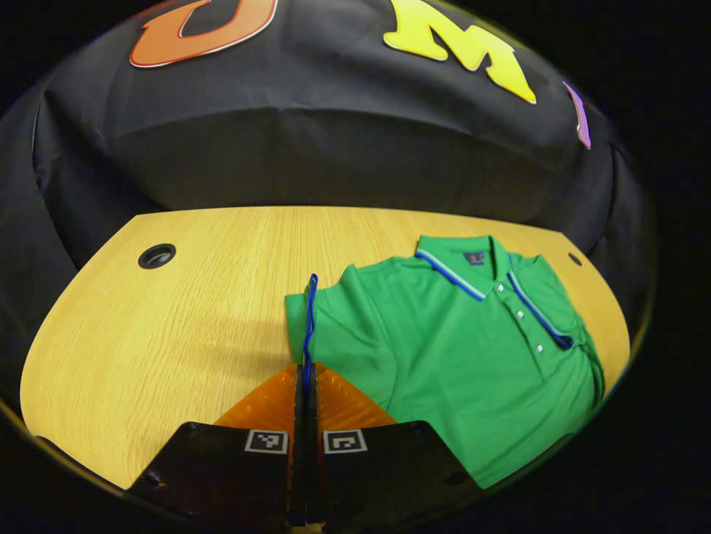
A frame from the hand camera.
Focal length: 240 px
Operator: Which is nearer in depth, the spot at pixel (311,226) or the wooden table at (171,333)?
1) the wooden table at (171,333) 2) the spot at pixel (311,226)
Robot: 1
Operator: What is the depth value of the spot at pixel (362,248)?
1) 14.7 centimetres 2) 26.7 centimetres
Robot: 2
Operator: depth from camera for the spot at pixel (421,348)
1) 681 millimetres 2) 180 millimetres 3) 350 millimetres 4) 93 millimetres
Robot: 2
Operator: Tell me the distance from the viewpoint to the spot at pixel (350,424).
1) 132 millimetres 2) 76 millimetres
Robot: 2
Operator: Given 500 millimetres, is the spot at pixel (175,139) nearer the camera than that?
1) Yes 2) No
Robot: 1
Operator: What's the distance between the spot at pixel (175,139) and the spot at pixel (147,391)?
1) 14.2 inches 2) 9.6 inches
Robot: 1
